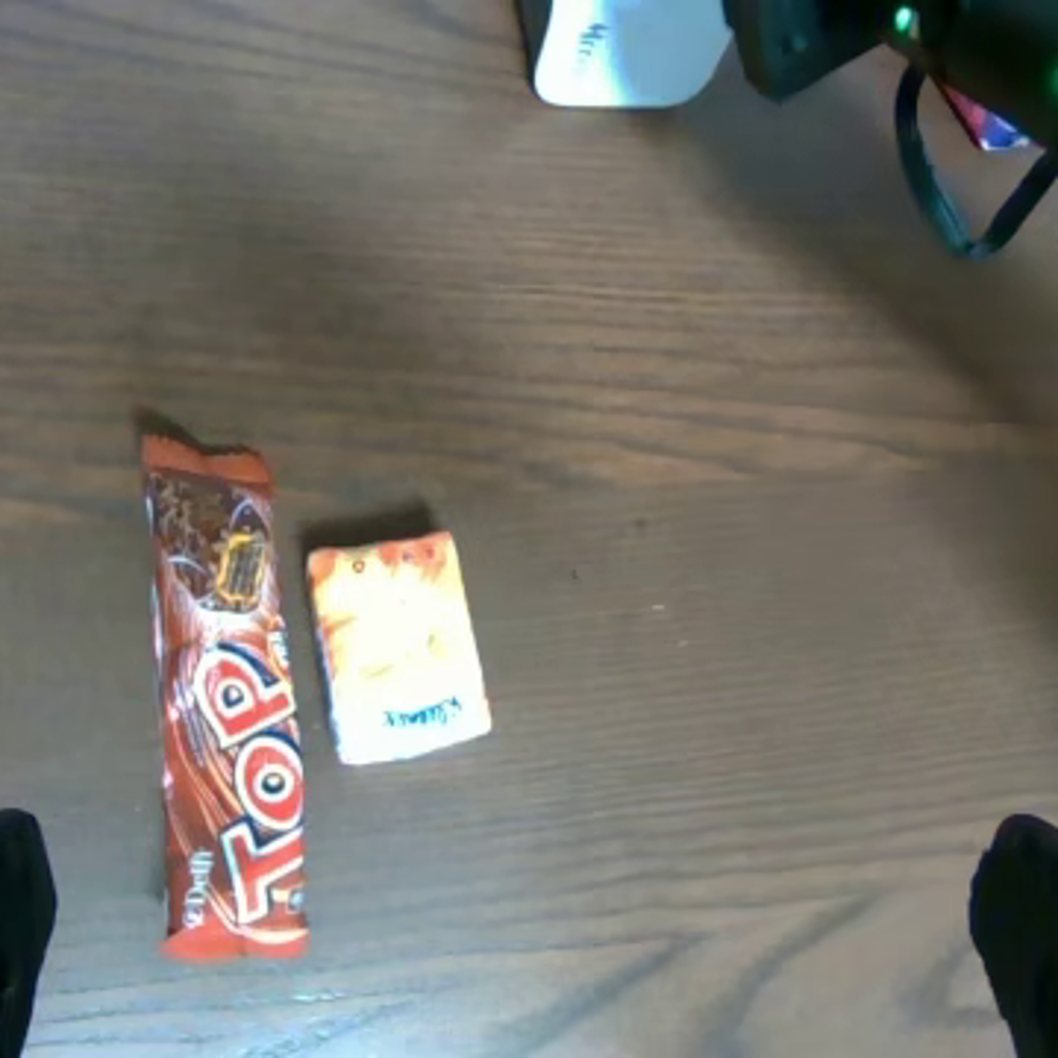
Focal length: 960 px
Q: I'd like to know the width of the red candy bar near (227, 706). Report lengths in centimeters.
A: 4.2 cm.
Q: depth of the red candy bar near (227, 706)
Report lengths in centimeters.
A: 32.2 cm.
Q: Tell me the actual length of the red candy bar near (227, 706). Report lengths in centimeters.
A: 17.3 cm.
